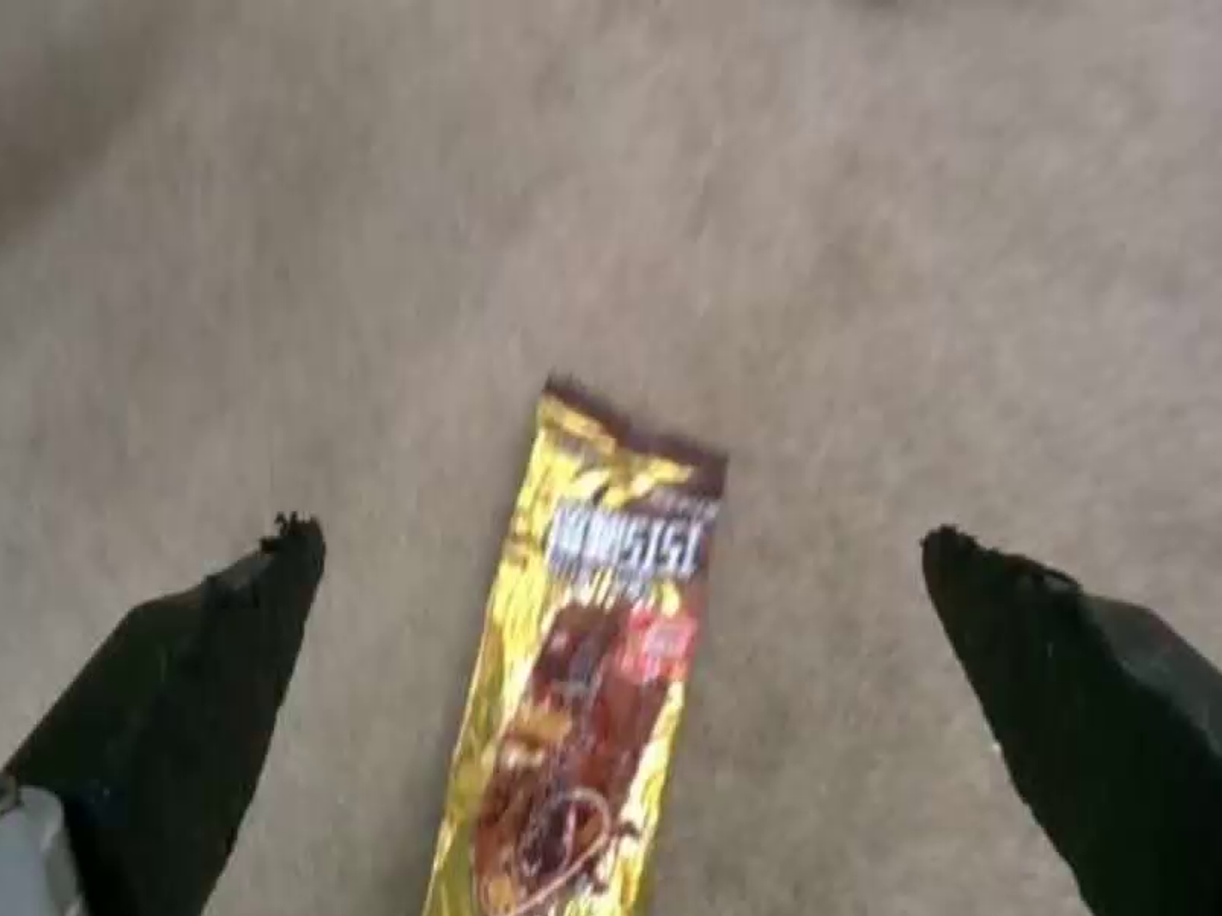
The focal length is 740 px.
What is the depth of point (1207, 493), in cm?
31.2
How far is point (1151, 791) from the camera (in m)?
0.080
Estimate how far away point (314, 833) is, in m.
0.236
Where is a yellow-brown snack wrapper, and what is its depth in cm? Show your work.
Pixel: (583, 731)
Endpoints: (465, 699), (673, 747)
Apparent span = √((673 - 465)² + (747 - 699)²) = 213 px
True span ≈ 7.0 cm
Distance = focal length × true span / apparent span = 740 × 7.0 / 213 = 24.3 cm
